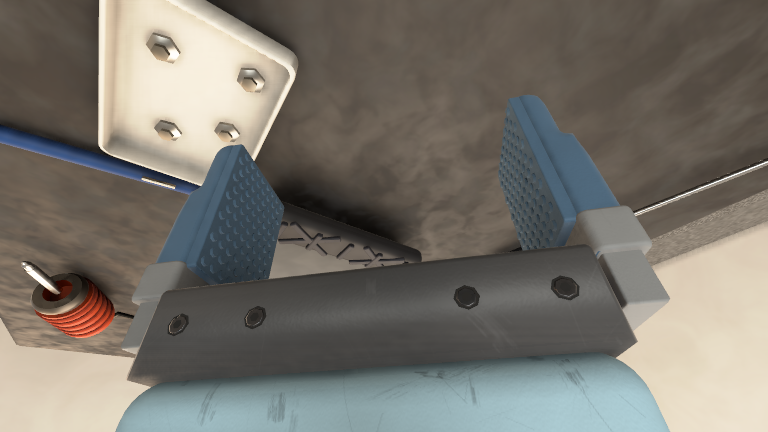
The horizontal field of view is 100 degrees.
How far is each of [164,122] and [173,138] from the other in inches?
0.63

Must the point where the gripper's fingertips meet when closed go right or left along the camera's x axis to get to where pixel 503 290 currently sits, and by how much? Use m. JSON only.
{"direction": "right", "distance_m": 0.025}

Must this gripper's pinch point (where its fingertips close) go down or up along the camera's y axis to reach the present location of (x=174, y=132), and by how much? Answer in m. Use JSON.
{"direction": "up", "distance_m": 0.054}

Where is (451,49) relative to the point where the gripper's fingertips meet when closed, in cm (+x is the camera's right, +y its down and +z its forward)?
(5.5, -10.8, 12.5)

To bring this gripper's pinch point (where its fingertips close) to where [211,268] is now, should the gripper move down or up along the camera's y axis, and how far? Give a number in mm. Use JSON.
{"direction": "down", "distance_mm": 37}

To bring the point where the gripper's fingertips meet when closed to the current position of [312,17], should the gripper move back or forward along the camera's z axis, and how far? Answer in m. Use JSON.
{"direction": "forward", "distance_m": 0.104}

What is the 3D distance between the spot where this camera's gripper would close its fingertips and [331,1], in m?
0.163

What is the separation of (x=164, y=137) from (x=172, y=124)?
0.014m

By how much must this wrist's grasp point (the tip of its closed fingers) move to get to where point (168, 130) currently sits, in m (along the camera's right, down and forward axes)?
(-0.191, -0.055, 0.163)

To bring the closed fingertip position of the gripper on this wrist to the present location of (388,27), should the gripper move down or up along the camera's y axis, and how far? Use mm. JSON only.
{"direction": "up", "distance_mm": 117}

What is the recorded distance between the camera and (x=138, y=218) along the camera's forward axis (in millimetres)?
408

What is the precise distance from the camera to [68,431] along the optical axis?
5.587 ft

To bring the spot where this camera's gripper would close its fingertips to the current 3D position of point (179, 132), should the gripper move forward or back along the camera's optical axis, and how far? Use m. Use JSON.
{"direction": "forward", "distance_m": 0.170}

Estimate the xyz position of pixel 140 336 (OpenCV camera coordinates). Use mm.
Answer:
(-58, 29, 78)

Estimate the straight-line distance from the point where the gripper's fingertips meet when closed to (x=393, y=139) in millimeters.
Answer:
201

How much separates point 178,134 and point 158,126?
0.053 ft

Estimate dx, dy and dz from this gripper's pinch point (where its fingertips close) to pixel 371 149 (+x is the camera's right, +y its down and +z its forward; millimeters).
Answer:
(-10, -46, 202)

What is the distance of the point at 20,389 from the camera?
5.529ft

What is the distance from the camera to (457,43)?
0.824 ft

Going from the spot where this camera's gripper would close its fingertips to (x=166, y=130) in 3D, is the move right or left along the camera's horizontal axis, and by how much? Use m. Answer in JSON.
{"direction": "left", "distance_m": 0.193}
